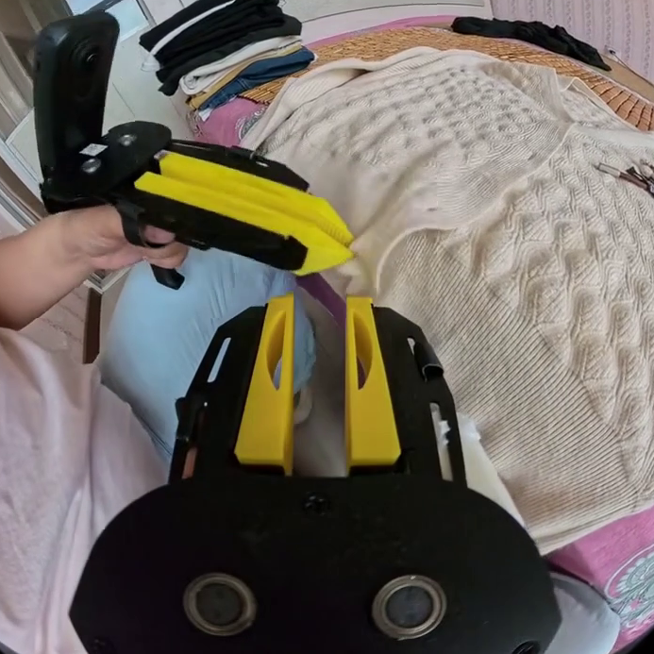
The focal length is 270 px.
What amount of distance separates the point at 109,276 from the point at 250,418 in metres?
1.698

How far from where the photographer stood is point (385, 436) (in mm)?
66

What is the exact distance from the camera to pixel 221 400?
72mm

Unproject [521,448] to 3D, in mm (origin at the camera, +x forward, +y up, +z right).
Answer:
(129, -76, 117)

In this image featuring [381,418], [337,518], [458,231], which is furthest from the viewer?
[458,231]

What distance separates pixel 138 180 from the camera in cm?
9.7

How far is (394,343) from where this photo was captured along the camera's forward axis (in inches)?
3.58

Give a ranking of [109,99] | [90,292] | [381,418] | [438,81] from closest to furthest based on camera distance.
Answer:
[381,418], [438,81], [109,99], [90,292]

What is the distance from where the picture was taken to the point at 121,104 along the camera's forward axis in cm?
62.7

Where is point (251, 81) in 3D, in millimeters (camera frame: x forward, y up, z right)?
(452, 586, -177)

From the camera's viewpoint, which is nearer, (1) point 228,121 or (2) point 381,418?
(2) point 381,418

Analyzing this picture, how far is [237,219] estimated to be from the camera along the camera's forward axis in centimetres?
10.8

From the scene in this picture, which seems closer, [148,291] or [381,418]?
[381,418]

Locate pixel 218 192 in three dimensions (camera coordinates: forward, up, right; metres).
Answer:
(0.109, 0.063, -0.051)

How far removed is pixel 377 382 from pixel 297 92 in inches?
15.69

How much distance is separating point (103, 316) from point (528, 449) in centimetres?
172.6

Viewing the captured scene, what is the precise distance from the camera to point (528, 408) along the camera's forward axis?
12.7cm

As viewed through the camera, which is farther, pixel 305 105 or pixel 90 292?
pixel 90 292

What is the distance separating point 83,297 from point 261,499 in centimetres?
172.9

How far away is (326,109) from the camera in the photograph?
0.268 metres

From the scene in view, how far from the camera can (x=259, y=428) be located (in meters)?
0.067
